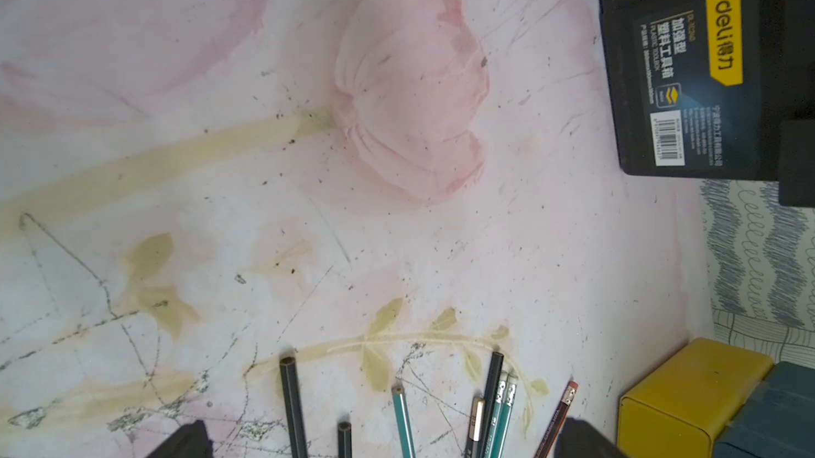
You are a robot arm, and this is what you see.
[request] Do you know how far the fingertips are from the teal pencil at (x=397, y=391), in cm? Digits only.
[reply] 11.8
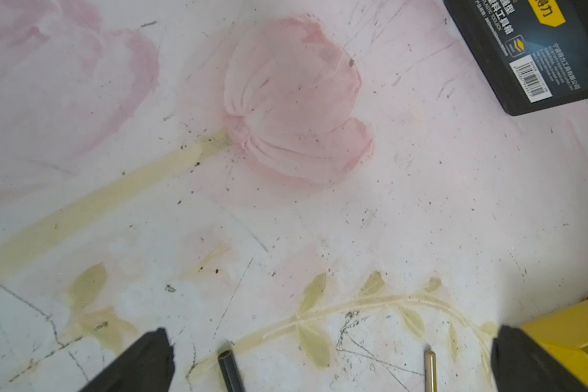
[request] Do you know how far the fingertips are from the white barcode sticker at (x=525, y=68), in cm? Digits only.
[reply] 29.9
